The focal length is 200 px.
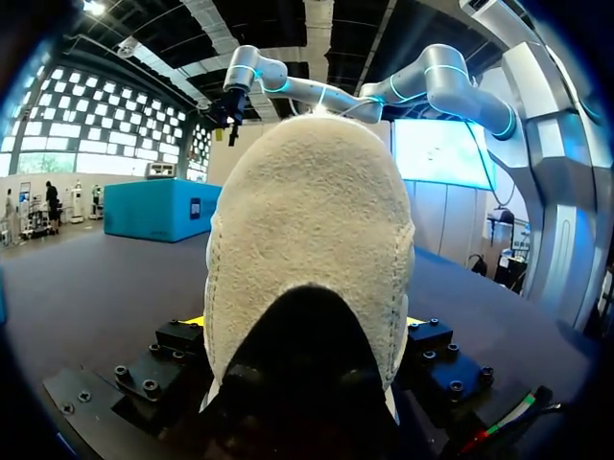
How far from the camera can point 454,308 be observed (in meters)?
0.178

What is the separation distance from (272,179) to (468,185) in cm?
198.2

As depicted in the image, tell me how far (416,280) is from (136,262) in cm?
43.7

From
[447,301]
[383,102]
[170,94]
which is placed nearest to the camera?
[447,301]

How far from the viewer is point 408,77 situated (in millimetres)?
390

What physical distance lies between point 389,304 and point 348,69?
238.29 inches

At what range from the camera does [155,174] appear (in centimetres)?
273.0

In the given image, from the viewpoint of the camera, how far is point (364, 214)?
56 mm

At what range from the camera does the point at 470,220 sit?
6.273 ft

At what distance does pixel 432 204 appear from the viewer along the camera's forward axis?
2.061 metres

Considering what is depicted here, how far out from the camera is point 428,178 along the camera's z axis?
1.593 m

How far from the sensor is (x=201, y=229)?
51.7 cm

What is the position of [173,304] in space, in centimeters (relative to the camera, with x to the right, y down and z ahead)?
(-12.6, 6.7, 15.6)

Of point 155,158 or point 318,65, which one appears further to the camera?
point 155,158

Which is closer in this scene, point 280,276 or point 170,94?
point 280,276

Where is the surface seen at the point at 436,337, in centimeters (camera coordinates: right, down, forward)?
(5.2, 4.1, 6.0)

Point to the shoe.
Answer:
(307, 250)

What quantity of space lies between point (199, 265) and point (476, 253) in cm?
304.3
